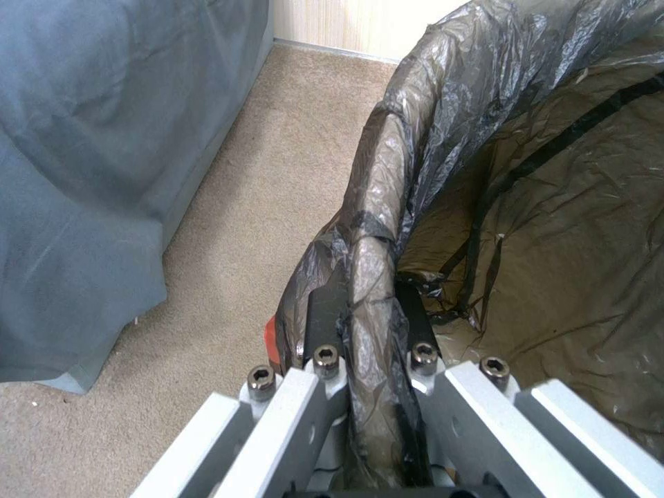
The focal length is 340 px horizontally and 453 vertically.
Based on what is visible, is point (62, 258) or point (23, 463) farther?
point (23, 463)

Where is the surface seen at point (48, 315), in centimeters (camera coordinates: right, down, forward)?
(-25.6, 4.5, 30.1)

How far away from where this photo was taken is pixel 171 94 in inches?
16.74

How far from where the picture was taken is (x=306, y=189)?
65.6 cm

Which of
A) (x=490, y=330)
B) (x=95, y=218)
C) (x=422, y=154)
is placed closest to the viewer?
(x=422, y=154)

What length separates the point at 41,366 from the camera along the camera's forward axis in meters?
0.328

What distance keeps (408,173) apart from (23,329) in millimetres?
351

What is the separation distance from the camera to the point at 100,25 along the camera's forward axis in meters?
0.335

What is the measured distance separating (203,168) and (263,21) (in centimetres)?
28.1

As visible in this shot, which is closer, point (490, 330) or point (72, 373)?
point (490, 330)

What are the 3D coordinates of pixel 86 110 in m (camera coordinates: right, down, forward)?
(-0.231, -0.098, 0.314)

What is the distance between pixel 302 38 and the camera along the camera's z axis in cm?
92.9

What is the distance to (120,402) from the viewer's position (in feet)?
1.455

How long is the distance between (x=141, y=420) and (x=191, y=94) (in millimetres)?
334

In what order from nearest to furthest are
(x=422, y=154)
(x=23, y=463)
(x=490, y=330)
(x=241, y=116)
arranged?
(x=422, y=154), (x=490, y=330), (x=23, y=463), (x=241, y=116)

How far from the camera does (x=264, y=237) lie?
59.4 centimetres

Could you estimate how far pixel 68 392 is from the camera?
0.448 meters

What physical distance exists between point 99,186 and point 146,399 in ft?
0.754

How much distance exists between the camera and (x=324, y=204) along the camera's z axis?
2.087ft

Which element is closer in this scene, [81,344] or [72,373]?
[81,344]

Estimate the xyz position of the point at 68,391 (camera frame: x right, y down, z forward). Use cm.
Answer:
(-35.1, 14.3, 44.5)

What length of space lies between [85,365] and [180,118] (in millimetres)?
269

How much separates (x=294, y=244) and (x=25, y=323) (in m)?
0.363
